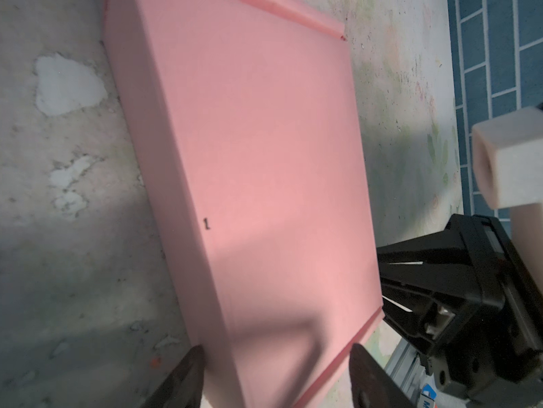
In this photo, does point (258, 307) lie less than 60 mm from the point the shot was taken from? Write 1 for yes and 0 for no. Answer: 0
camera to point (219, 18) distance pls Answer: It's about 81 mm away.
Estimate depth: point (446, 370). Answer: The camera is 123 mm from point (446, 370).
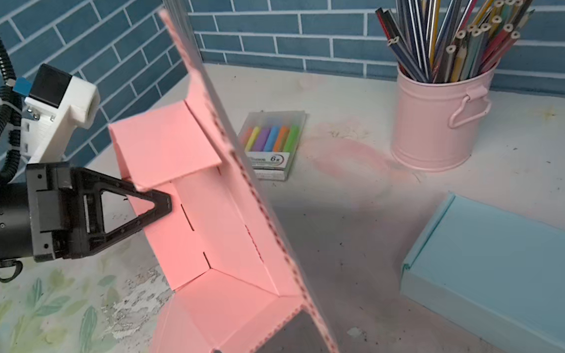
In this photo, does point (273, 26) lie less than 400 mm from the point the shot was taken from? Write 1 for yes and 0 for no. Answer: 0
camera to point (69, 230) distance pls Answer: It's about 226 mm away.
Estimate depth: point (327, 19). Answer: The camera is 661 mm from point (327, 19).
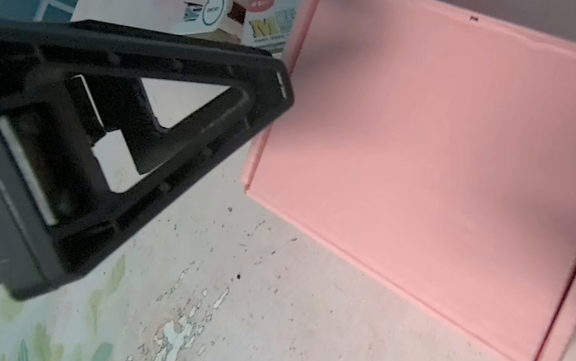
In this photo, does point (464, 147) lie less than 70 mm from the point the shot was taken from? Write 1 for yes and 0 for no. Answer: 0
camera to point (254, 284) distance pls Answer: It's about 300 mm away.
Estimate depth: point (553, 125). Answer: The camera is 136 mm from point (553, 125).
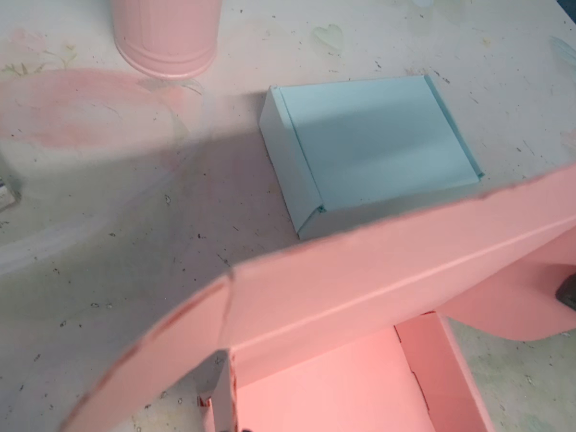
In this photo, does point (285, 43) lie less than 600 mm from the point the shot was taken from? Write 1 for yes and 0 for no. Answer: 1
camera to point (71, 333) distance pls Answer: It's about 180 mm away.
Estimate depth: point (379, 80). Answer: The camera is 307 mm from point (379, 80).
